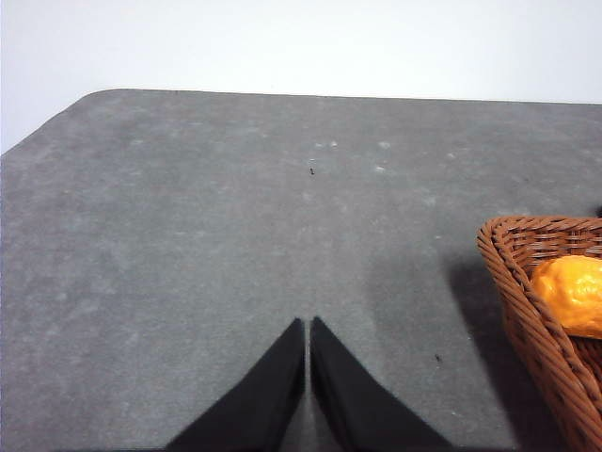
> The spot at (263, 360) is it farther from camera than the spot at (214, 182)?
No.
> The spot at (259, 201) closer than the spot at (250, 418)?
No.
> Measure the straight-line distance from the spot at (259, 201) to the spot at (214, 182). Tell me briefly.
Around 6.1cm.
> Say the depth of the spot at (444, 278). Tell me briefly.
The camera is 33.4cm from the spot at (444, 278).
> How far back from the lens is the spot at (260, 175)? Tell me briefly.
46.7cm, roughly.
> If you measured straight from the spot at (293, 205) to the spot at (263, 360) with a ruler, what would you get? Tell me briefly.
About 32.3cm, straight-line.
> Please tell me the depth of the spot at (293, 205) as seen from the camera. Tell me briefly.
About 41.7cm from the camera.
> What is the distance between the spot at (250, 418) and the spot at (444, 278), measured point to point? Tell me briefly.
The distance is about 28.3cm.
